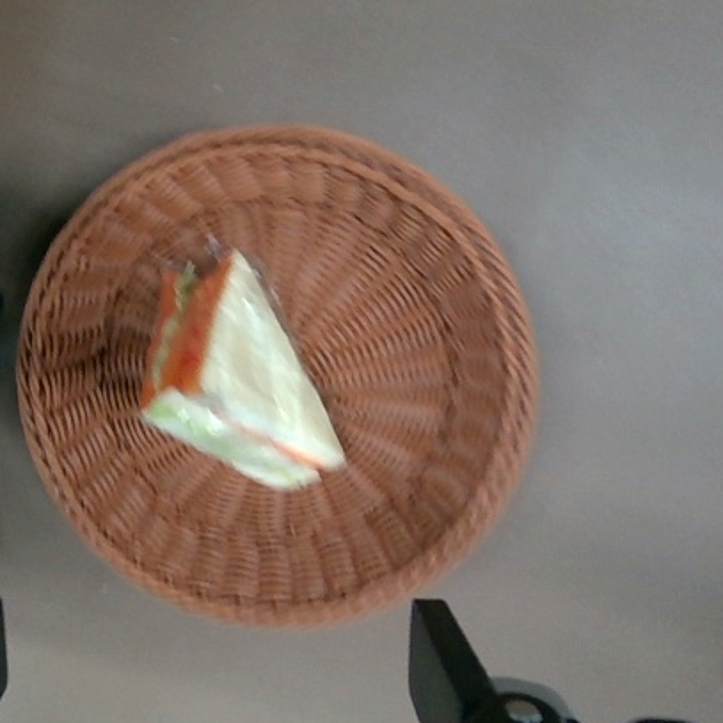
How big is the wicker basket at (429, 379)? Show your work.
Actual size ≈ 28.9 cm
Edge pixels: (18, 375), (535, 375)
Size in the image = 535 - 18 = 517 px
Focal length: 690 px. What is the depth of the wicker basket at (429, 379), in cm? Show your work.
Depth = focal length * actual size / size in the image = 690 * 28.9 / 517 = 38.6 cm
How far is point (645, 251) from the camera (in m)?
0.401
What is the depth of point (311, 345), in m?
0.411
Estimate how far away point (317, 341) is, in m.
0.410
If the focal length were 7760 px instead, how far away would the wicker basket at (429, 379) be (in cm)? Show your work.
Depth = focal length * actual size / size in the image = 7760 * 28.9 / 517 = 433.8 cm
